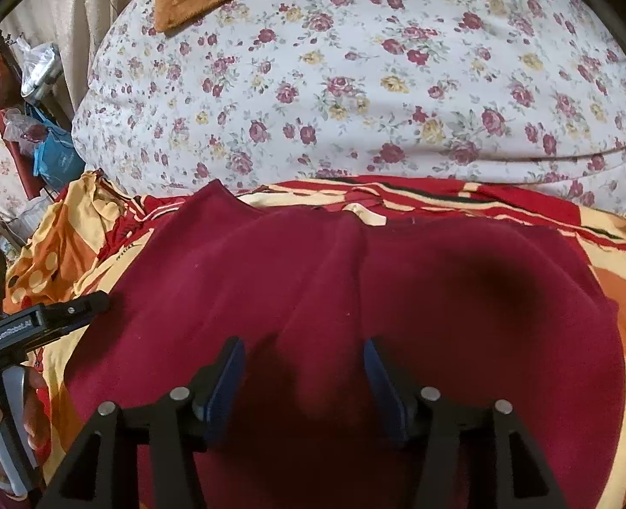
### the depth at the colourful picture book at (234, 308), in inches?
No colourful picture book in this image.

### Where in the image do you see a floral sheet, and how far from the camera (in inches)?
(356, 90), 9.0 in

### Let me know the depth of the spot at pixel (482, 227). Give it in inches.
5.0 in.

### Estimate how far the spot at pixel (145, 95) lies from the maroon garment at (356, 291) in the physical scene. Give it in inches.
21.1 in.

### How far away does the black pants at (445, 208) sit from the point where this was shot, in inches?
No black pants visible.

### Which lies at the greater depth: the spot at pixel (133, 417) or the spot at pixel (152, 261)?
The spot at pixel (152, 261).

